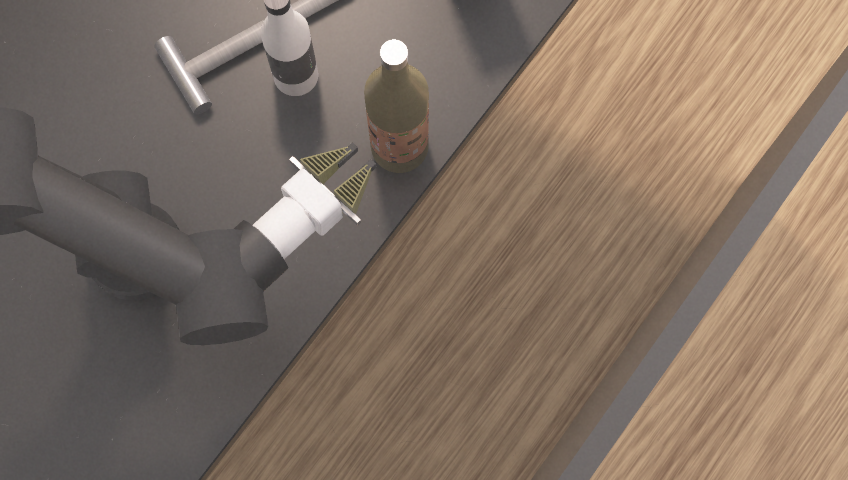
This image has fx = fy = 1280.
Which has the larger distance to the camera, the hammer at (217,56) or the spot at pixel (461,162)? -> spot at pixel (461,162)
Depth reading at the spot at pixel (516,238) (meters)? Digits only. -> 2.42
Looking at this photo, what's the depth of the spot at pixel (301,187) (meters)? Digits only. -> 1.41
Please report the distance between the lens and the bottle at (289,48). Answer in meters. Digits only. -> 1.57
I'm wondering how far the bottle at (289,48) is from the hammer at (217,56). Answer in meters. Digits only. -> 0.17
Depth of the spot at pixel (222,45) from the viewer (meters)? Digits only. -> 1.70
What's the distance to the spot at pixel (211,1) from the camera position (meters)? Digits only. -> 1.74
